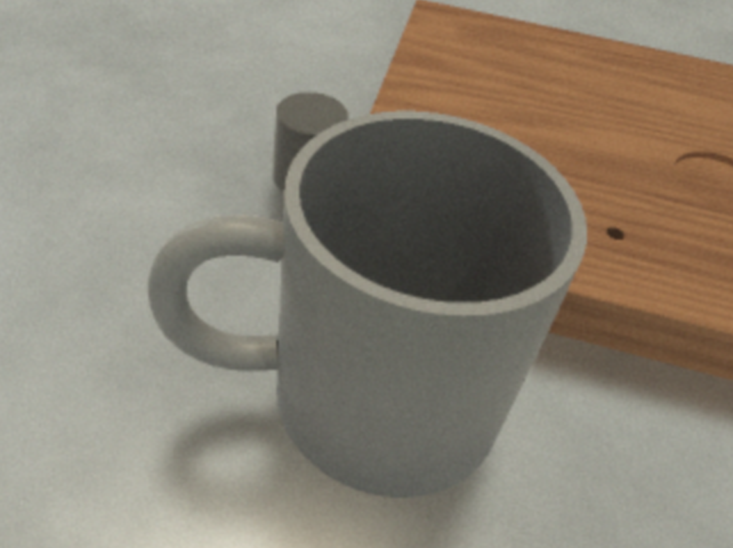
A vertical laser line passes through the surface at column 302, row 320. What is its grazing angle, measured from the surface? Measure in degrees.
~1 degree

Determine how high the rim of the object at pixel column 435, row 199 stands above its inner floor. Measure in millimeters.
~75 millimeters

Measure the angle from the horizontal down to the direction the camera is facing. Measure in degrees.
~46 degrees

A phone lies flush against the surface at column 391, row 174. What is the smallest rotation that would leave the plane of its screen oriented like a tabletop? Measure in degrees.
~89 degrees

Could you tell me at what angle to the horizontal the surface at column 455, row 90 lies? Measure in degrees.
~0 degrees

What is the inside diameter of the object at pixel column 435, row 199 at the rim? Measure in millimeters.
~64 millimeters

